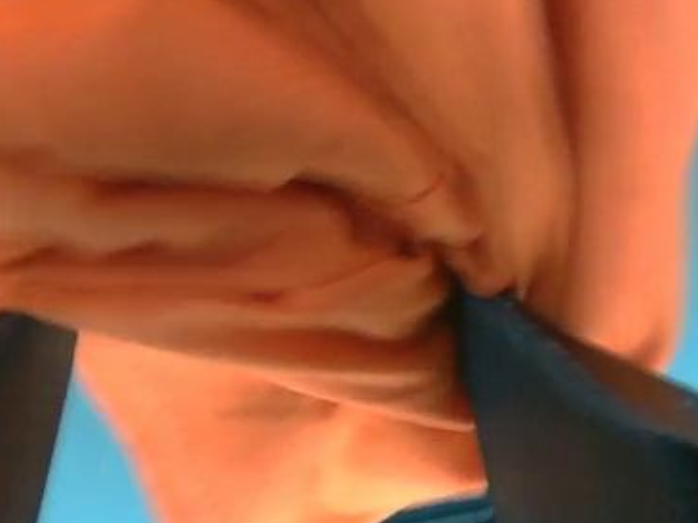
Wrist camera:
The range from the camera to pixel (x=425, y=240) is 13 cm.
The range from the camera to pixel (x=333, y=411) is 15 cm.
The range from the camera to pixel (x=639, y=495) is 8 cm.
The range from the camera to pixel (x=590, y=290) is 13 cm.
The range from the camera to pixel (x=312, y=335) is 13 cm.
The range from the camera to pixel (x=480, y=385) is 14 cm.
